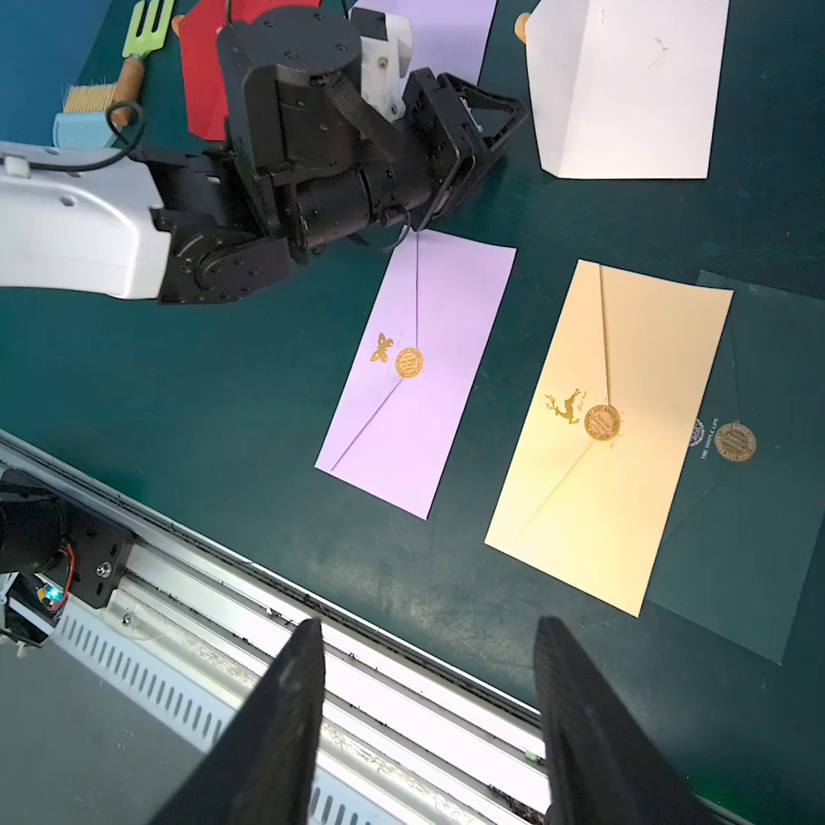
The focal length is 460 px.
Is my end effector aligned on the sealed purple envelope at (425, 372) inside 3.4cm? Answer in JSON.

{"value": false}

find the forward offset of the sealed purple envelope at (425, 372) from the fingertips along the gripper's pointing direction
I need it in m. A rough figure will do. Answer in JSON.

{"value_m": 0.30}

